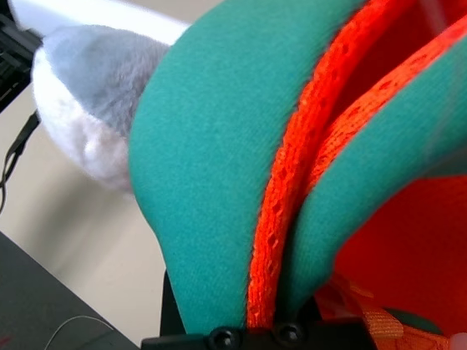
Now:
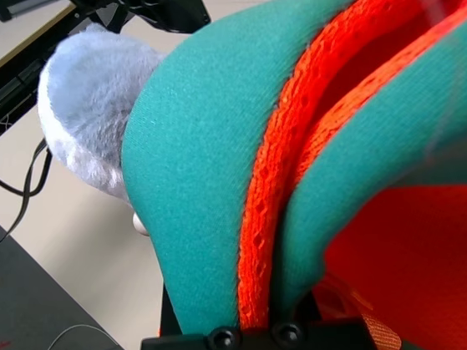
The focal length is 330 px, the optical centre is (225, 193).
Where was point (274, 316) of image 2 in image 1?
on the gripper
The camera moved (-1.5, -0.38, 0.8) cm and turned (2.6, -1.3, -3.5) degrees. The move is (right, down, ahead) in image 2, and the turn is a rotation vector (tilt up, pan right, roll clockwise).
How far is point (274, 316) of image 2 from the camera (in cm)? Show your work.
Match in image 1: it moves with the camera, so can't triangulate
Estimated depth ≈ 7.2 cm
